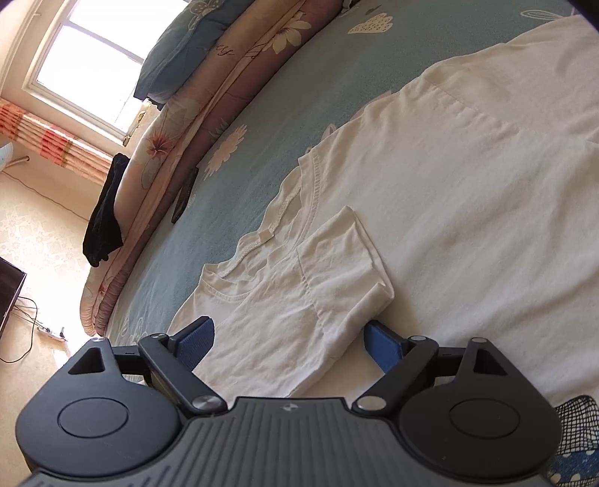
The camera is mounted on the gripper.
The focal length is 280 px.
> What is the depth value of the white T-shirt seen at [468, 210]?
124 millimeters
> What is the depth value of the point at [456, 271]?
119 millimeters
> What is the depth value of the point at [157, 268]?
575 millimeters
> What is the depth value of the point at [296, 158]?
298 millimeters
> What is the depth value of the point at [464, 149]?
136 millimeters
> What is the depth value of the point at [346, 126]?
235 millimeters
